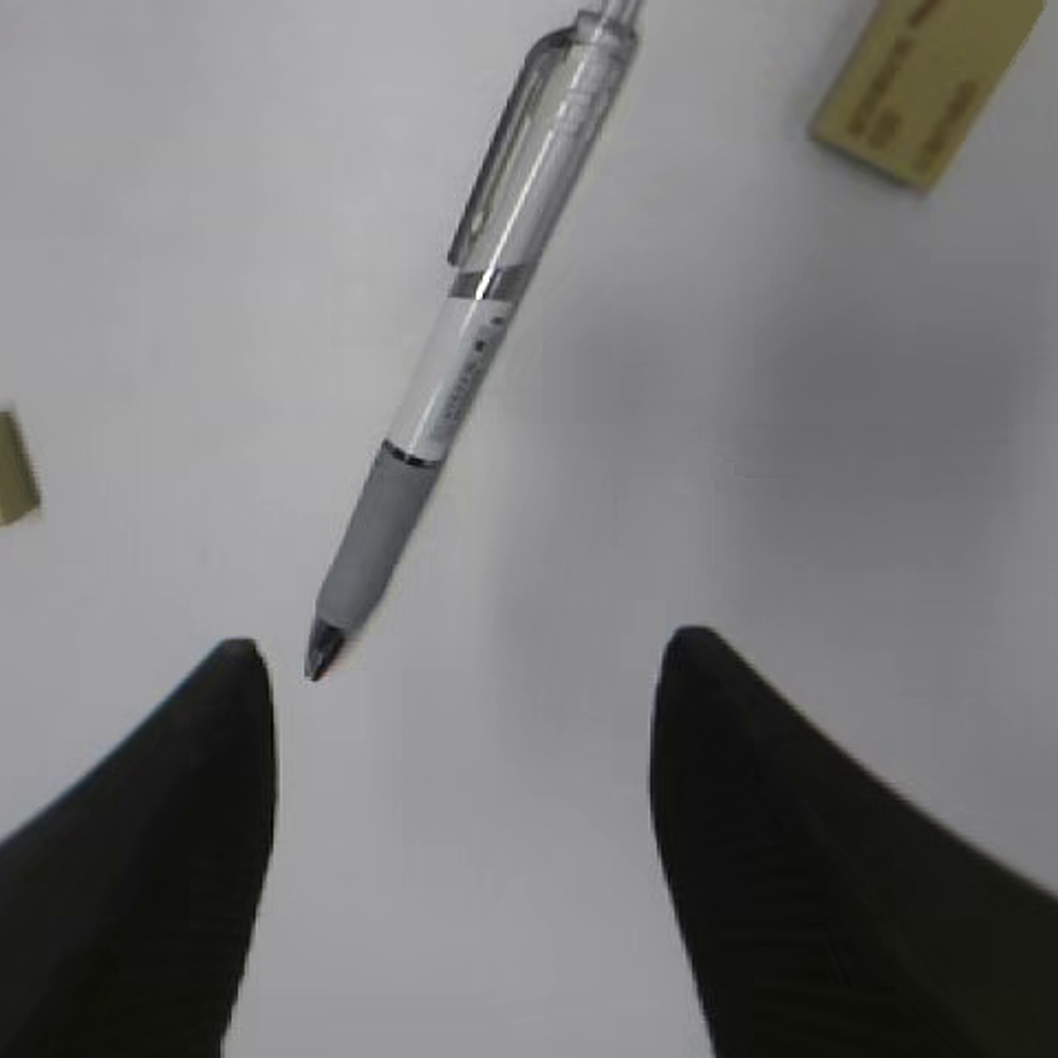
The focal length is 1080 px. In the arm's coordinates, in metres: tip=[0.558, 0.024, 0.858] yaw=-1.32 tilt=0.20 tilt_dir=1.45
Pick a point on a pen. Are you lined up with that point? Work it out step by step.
Pen: pixel (459, 386)
Spot straight below the gripper: (546, 455)
Offset right in the picture ≈ -0.016 m
Offset up in the picture ≈ 0.015 m
Picture right, in the arm's axes = (cos(yaw), sin(yaw)) = (cos(-1.32), sin(-1.32)) = (0.248, -0.969)
Picture up, in the arm's axes = (-sin(yaw), cos(yaw)) = (0.969, 0.248)
Move = offset right × picture right + offset up × picture up = -0.016 × (0.248, -0.969) + 0.015 × (0.969, 0.248) = (0.011, 0.019) m
Target = tip + move = (0.558, 0.024) + (0.011, 0.019) = (0.569, 0.043) m
Length of the move = √(0.011² + 0.019²) = 0.022 m
Lined up (within 0.02 m)? 0.022 ≥ 0.02, so no
